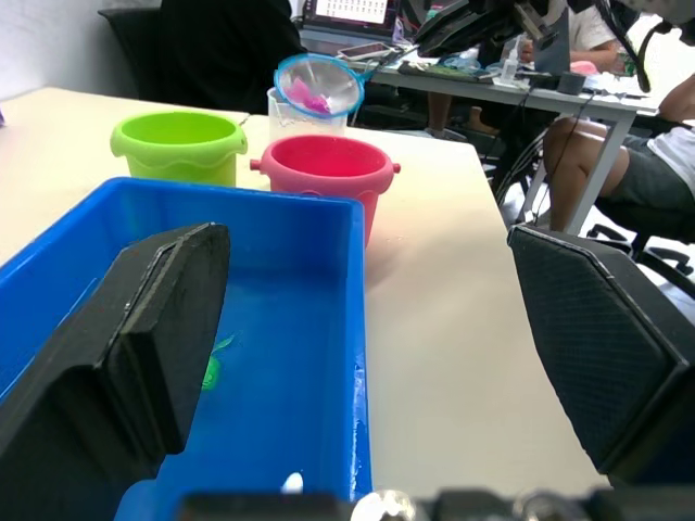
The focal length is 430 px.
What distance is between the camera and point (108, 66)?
0.879 m

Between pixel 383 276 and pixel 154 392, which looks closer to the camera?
pixel 154 392

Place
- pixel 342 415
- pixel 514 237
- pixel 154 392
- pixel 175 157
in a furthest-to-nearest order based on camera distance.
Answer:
pixel 175 157
pixel 342 415
pixel 514 237
pixel 154 392

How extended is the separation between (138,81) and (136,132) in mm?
594

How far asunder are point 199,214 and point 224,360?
0.401 feet

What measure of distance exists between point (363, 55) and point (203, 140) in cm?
91.9

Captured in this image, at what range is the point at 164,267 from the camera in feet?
0.217

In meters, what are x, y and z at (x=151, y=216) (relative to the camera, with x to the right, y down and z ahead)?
(-0.145, -0.031, 0.317)

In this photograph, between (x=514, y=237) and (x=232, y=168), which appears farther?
(x=232, y=168)

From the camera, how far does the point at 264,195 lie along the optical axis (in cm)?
30.9

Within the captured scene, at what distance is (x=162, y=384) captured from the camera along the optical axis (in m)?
0.061

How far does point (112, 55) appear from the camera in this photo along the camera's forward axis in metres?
0.885

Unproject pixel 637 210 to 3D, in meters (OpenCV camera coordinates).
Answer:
(0.866, -0.140, 1.233)

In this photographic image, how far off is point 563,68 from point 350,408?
1233 mm

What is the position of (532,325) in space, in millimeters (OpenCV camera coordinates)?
(40, 14, 90)

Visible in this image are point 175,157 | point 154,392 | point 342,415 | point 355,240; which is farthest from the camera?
point 175,157

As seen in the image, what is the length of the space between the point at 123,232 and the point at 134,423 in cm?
28.9

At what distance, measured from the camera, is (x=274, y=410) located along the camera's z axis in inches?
8.66

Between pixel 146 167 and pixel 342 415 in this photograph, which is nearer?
pixel 342 415

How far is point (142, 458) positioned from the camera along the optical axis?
63 mm

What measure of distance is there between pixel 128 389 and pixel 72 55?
3.182 ft

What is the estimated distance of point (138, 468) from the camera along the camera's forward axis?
0.064m

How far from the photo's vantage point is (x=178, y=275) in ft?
0.213
